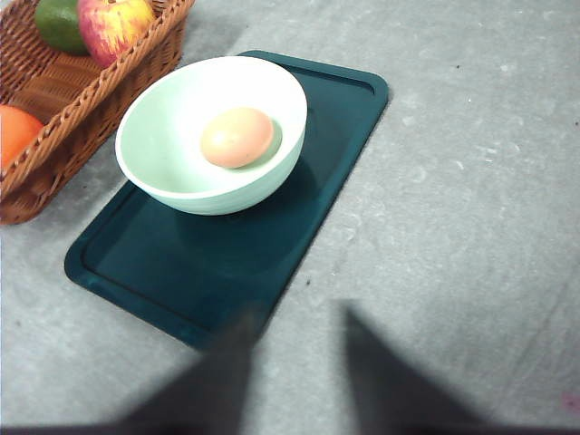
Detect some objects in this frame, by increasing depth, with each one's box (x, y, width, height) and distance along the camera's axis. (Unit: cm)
1. dark green tray: [64, 51, 324, 297], 28.6 cm
2. brown egg: [200, 107, 74, 62], 30.1 cm
3. light green bowl: [115, 56, 192, 159], 31.1 cm
4. brown wicker basket: [0, 0, 195, 225], 31.8 cm
5. orange fruit: [0, 104, 44, 65], 32.4 cm
6. red yellow apple: [77, 0, 78, 67], 36.3 cm
7. green avocado: [34, 0, 54, 55], 39.9 cm

